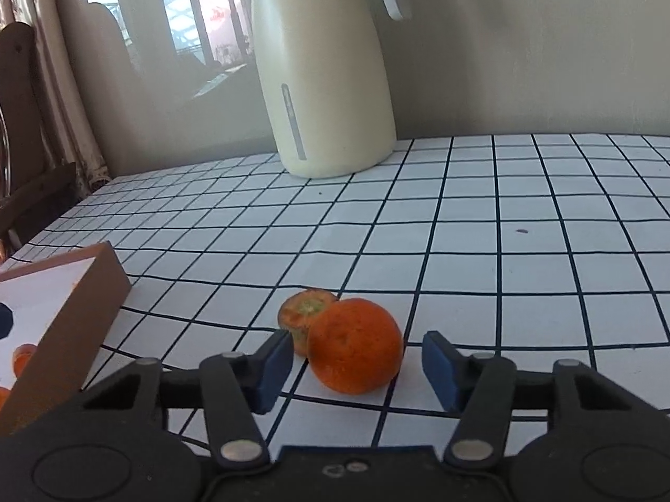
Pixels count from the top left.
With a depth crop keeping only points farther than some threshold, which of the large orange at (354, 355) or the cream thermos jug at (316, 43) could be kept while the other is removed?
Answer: The cream thermos jug.
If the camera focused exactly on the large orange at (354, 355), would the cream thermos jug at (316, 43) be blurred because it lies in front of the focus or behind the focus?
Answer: Behind the focus.
